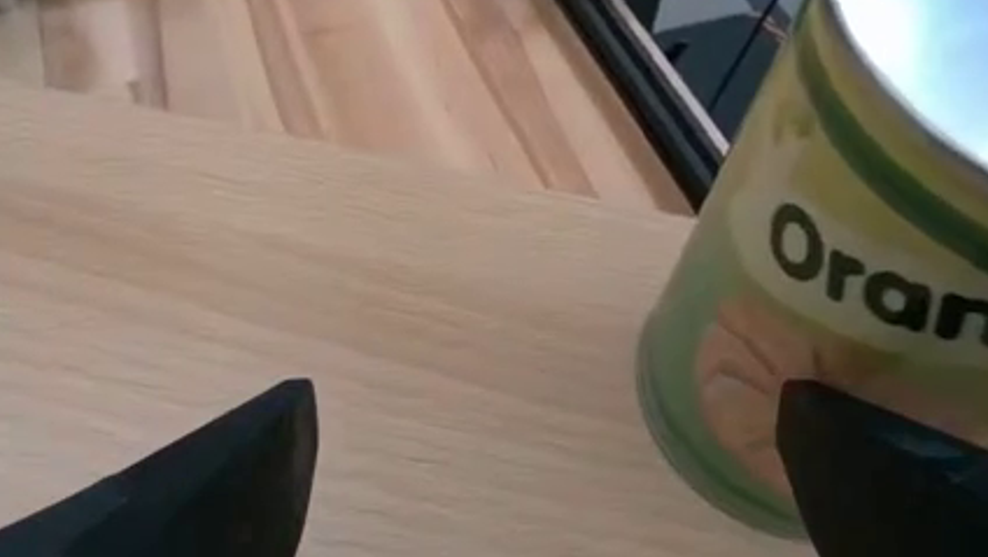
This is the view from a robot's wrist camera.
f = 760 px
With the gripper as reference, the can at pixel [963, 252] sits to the right.
